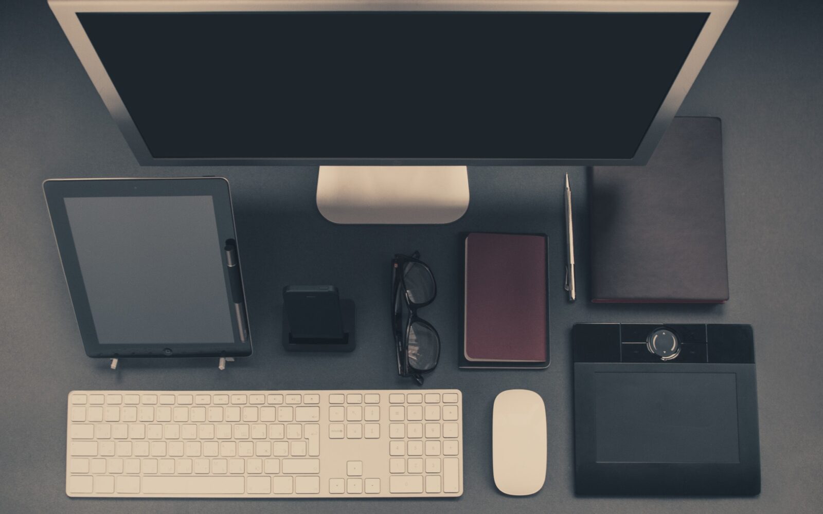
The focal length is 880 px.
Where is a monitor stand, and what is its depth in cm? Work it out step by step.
Location: (393, 194)
Opposite edges: (317, 194), (467, 194)
Apparent size = 467 − 317 = 150 px
Actual size ≈ 16.3 cm
Distance = focal length × actual size / apparent size = 880 × 16.3 / 150 = 95.6 cm
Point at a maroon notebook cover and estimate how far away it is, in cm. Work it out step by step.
Location: (504, 298)
Opposite edges: (504, 234), (504, 360)
Apparent size = 360 − 234 = 126 px
Actual size ≈ 13.8 cm
Distance = focal length × actual size / apparent size = 880 × 13.8 / 126 = 96.4 cm
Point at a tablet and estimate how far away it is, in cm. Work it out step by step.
Location: (151, 265)
Opposite edges: (46, 181), (250, 353)
Apparent size = √((250 − 46)² + (353 − 181)²) = 267 px
Actual size ≈ 28.1 cm
Distance = focal length × actual size / apparent size = 880 × 28.1 / 267 = 92.6 cm
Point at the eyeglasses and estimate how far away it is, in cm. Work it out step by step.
Location: (416, 327)
Opposite edges: (407, 255), (418, 383)
Apparent size = √((418 − 407)² + (383 − 255)²) = 128 px
Actual size ≈ 14.2 cm
Distance = focal length × actual size / apparent size = 880 × 14.2 / 128 = 97.6 cm
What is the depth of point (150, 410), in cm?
95.8
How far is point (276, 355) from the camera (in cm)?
98.1
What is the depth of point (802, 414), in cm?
96.7
